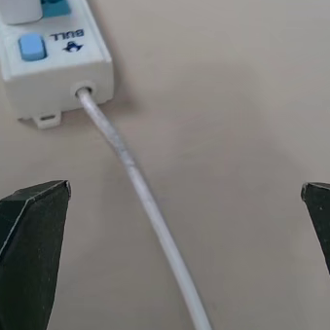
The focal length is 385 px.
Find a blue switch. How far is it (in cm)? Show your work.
Pixel: (31, 47)
Edge pixels: (18, 47), (45, 47)
Span in the image = 45 - 18 = 27 px
Real span ≈ 1.3 cm
Distance = focal length * real span / span in the image = 385 * 1.3 / 27 = 18.5 cm
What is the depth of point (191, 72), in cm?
25.9
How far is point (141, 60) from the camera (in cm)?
26.2
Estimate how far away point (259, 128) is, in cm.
23.2
